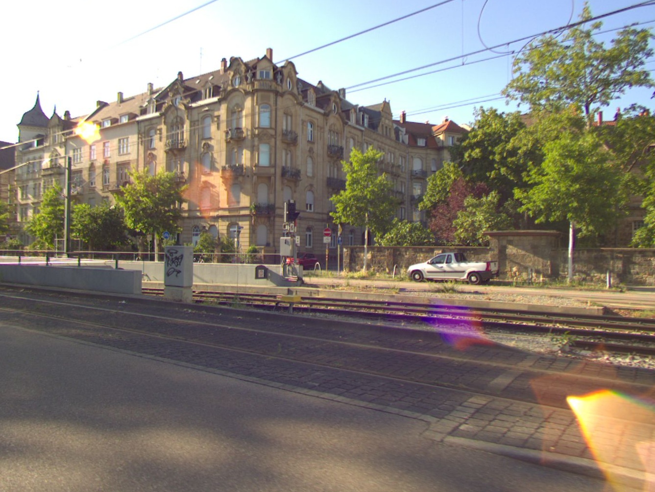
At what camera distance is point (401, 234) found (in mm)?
35807

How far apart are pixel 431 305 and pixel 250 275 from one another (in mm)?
8594

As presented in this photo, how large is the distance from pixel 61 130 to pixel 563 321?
2731 inches

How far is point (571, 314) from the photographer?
13.2 meters

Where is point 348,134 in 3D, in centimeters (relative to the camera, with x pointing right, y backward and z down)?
(233, -5842, -1281)

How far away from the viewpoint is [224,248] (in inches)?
1602

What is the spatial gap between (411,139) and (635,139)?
162 ft

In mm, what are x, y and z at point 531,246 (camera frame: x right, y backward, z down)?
(10745, -27613, -15)

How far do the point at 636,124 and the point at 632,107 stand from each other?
1.22 meters

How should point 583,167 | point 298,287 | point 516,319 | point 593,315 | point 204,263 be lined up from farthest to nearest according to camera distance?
point 204,263 → point 583,167 → point 298,287 → point 593,315 → point 516,319

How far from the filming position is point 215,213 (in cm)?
4800

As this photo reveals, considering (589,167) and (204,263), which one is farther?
(204,263)

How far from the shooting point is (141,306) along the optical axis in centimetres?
1135

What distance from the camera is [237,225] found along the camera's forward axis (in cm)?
3885

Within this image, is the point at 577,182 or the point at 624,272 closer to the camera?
the point at 577,182

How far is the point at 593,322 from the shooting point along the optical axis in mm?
12966

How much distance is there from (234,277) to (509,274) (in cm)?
1551

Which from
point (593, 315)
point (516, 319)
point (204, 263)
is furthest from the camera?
point (204, 263)

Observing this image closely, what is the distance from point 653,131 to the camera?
25.0 m

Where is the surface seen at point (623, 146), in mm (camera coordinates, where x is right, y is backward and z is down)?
(14145, -25448, -4692)

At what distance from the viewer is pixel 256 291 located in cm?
1957

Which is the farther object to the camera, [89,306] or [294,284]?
[294,284]

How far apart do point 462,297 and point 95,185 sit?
5574 cm
